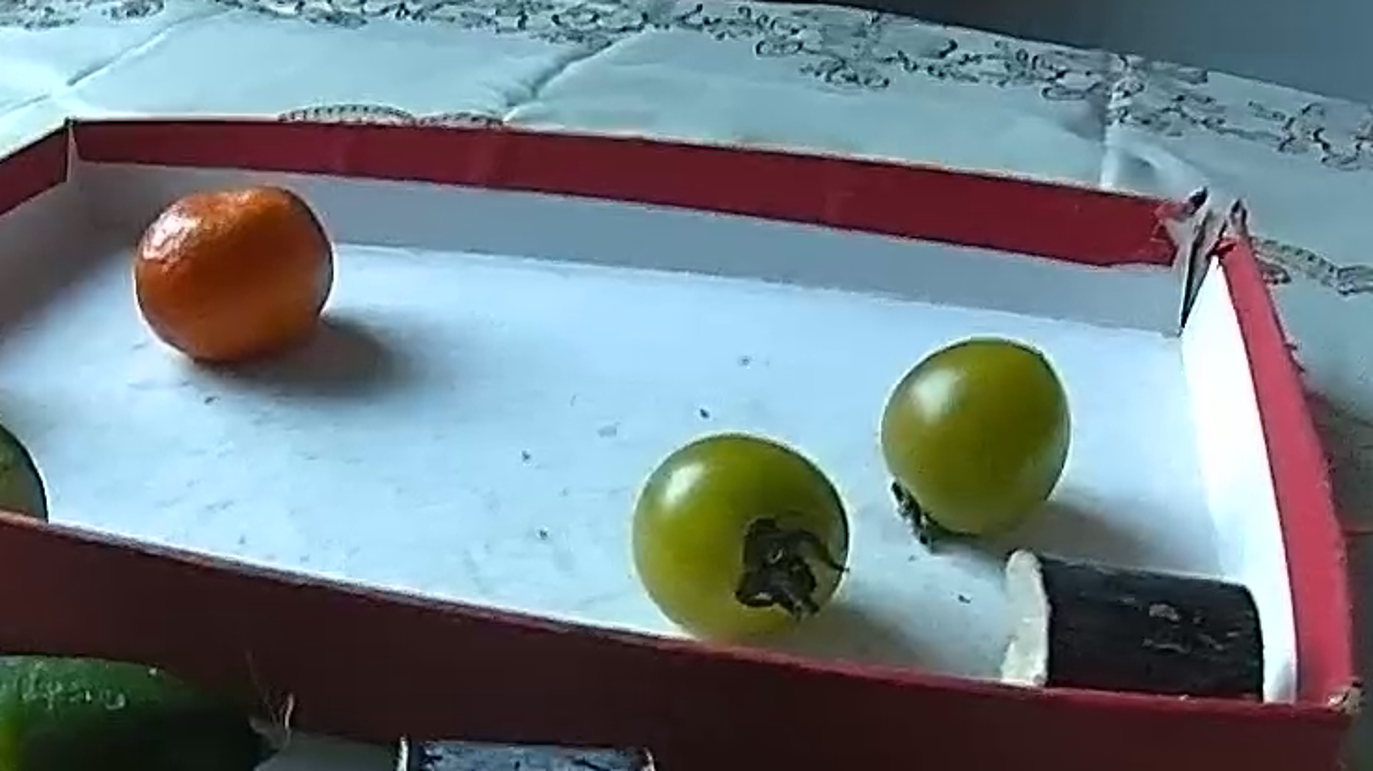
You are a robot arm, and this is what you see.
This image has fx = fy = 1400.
For my lab report, what is the width of the green fruit @ (982, 419) (centimetres)? A rough figure will do. Answer in JSON. -> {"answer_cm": 3}
distance from camera to the red tray @ (371, 529) (centimetres)? A rough figure will do. Answer in JSON. -> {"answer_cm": 26}
Tell me the distance between the green fruit @ (982, 419) and the red tray @ (371, 529). Give it in centimetres. A rough figure will do. Answer in JSON. -> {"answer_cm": 11}
